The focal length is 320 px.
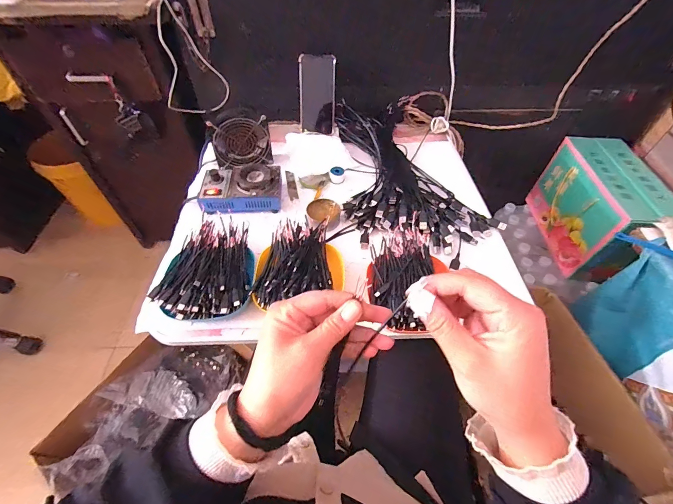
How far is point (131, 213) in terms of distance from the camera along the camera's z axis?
1.126 meters

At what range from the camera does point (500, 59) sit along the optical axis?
2.384 ft

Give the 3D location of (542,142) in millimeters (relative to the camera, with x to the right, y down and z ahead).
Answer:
(598, -318, 931)

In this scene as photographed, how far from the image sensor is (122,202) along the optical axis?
1077mm

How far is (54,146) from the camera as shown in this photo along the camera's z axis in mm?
1031

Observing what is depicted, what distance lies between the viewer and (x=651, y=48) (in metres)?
0.716

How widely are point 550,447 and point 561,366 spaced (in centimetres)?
66.5

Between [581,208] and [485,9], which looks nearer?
[485,9]

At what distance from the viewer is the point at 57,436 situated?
622mm

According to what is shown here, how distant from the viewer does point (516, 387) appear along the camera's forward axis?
0.673 ft

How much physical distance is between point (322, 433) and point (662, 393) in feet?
1.902

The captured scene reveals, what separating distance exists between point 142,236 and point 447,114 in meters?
1.117

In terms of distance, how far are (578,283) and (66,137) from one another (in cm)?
158.6

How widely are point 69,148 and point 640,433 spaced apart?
63.66 inches

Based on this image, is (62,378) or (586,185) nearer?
(586,185)

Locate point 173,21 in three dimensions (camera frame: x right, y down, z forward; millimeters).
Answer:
(-330, -466, 647)

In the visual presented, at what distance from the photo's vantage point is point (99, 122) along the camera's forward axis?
0.870 metres

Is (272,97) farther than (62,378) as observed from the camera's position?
No

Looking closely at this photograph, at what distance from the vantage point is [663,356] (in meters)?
0.541

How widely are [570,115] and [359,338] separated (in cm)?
94.8

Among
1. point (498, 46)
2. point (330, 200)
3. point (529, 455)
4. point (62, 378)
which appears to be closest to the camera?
point (529, 455)

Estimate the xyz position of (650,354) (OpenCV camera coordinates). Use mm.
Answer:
(563, 183, 574)

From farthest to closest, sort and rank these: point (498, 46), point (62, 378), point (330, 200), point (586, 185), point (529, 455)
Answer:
1. point (62, 378)
2. point (586, 185)
3. point (498, 46)
4. point (330, 200)
5. point (529, 455)
